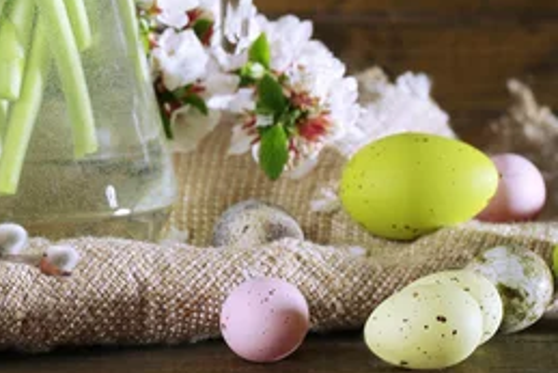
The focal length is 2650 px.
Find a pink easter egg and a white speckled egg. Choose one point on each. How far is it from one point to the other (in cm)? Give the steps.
Pink easter egg: pixel (263, 320), depth ≈ 80.8 cm
White speckled egg: pixel (425, 328), depth ≈ 80.3 cm
Difference in the image plane ≈ 4.9 cm
Depth difference = 80.8 − 80.3 = 0.5 cm
Total distance = √(difference in the image plane² + depth difference²) = √(4.9² + 0.5²) = 4.9 cm
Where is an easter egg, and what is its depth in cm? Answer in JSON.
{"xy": [416, 184], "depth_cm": 92.7}
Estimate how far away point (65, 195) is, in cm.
88.0
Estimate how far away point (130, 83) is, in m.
0.905
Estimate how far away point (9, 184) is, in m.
0.872
